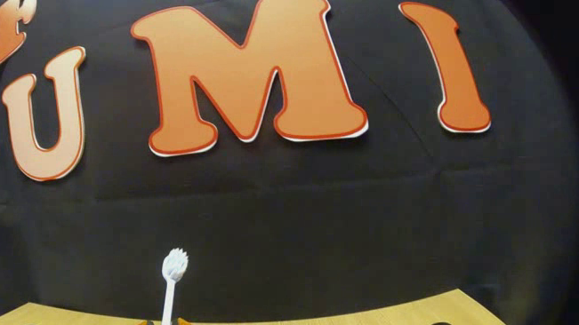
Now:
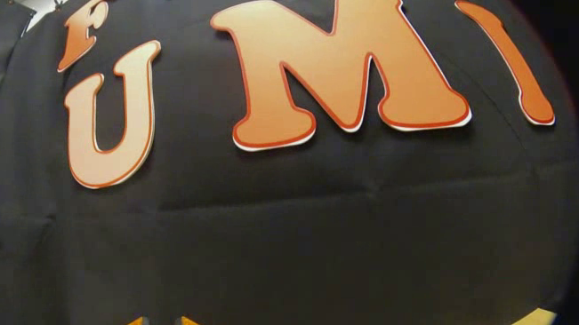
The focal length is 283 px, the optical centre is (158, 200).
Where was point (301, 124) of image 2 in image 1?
[205, 135]
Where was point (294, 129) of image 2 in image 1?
[199, 139]
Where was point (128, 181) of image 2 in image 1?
[68, 176]
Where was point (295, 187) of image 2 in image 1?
[200, 185]
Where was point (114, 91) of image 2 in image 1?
[46, 93]
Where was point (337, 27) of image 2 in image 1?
[250, 39]
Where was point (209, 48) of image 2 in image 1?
[130, 55]
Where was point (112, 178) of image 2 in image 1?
[54, 173]
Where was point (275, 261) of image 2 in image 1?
[188, 240]
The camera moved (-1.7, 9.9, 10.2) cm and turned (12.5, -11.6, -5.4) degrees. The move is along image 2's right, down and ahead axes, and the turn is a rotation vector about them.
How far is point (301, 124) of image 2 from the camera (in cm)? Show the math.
In image 1: (205, 135)
Lens distortion: too large to triangulate
Depth by eye ≈ 32.3 cm
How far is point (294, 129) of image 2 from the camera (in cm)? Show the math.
In image 1: (199, 139)
Lens distortion: too large to triangulate
Depth by eye ≈ 32.9 cm
